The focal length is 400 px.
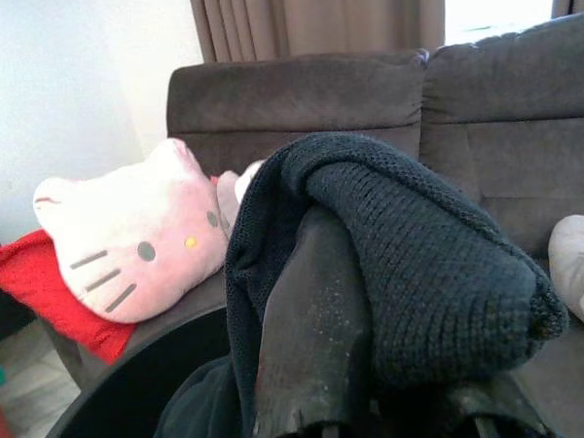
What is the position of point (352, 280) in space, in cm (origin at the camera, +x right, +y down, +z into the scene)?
(1.0, 1.0, 6.3)

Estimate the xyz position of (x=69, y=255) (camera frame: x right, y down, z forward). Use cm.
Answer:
(-41.1, 6.7, 73.0)

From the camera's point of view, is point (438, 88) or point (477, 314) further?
point (438, 88)

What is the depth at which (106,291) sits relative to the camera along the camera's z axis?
2.392 feet

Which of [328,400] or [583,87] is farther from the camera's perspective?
[583,87]

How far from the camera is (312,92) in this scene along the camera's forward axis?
3.284 feet

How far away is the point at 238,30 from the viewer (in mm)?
1340

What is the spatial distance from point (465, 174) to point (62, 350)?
1061mm

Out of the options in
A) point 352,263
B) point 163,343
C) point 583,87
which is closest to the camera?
point 352,263

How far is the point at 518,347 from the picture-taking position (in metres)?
0.070

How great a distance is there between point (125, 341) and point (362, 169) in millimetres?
844

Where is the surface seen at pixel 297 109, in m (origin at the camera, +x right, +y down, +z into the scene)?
(0.015, -0.285, 1.018)

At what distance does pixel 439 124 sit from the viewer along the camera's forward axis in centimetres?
89.2

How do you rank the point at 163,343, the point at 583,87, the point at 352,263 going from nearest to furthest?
the point at 352,263 < the point at 163,343 < the point at 583,87

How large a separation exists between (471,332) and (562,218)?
83.3cm

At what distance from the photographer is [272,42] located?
1329 millimetres

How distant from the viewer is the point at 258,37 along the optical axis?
4.323ft

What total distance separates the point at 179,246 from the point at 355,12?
0.890m

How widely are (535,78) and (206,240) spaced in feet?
2.497

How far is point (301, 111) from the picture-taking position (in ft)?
3.325

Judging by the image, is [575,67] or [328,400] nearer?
[328,400]

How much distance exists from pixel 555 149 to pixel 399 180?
867 millimetres

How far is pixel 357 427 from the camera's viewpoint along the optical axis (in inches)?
2.76
